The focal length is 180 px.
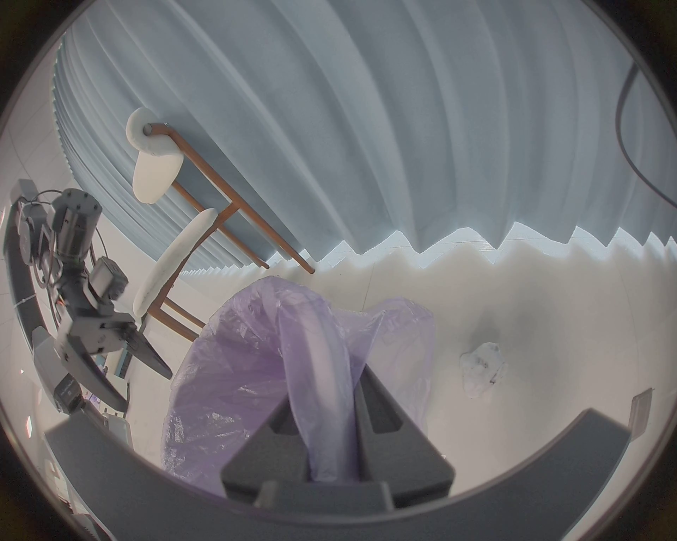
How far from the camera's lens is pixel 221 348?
0.15m

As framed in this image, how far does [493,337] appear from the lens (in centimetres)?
31.6

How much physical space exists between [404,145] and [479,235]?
1.275 ft

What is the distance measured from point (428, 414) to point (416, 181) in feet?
1.65

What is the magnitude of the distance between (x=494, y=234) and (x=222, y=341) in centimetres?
59.5

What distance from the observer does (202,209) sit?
67.1 centimetres

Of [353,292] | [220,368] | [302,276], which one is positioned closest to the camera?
[220,368]

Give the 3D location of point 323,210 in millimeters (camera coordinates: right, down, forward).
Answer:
(-54, -216, 623)

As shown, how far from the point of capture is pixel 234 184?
509 millimetres

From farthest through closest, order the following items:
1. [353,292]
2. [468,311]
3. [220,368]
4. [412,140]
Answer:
[353,292], [468,311], [412,140], [220,368]

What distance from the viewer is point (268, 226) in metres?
0.59

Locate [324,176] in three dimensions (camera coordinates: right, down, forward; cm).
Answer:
(-3.6, -24.0, 42.4)

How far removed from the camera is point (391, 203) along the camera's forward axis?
20.00 inches

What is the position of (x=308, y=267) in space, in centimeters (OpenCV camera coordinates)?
(-12.7, -1.8, 74.5)

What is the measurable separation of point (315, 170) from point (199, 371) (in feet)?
1.47

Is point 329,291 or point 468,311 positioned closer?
point 468,311

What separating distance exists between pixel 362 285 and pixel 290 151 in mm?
444

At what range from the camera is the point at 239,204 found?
49.9cm

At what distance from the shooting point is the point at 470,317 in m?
0.37

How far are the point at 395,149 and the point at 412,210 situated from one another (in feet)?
0.51

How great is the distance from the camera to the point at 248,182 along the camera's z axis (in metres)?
0.48

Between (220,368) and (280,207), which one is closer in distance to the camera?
(220,368)

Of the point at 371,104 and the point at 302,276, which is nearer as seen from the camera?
the point at 371,104
